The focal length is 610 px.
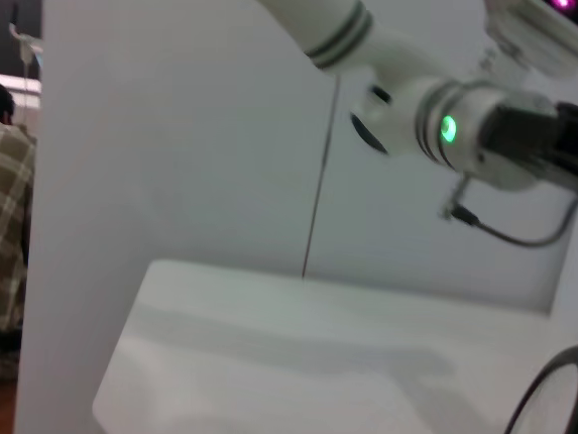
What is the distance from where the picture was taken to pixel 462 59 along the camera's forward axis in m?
0.774

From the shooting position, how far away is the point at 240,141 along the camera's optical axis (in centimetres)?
78.2

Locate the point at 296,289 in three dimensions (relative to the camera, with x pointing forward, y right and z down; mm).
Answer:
(752, 9, 89)

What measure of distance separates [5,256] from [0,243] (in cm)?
3.1

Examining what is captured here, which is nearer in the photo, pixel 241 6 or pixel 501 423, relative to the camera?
pixel 501 423

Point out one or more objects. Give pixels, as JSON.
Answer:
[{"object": "black glasses", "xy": [562, 402]}]

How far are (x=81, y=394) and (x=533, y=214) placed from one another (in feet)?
2.135

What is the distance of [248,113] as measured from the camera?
0.776 m

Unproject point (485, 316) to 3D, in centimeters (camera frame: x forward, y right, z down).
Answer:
(78.8, 25.5, 12.9)

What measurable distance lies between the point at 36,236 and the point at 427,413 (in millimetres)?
531

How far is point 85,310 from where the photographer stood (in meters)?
0.809

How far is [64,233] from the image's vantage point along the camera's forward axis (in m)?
0.793

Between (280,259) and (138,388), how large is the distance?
0.346 meters

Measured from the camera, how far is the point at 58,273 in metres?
0.800

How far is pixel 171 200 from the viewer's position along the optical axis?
792 mm

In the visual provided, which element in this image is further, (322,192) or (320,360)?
(322,192)

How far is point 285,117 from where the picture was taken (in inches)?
30.66
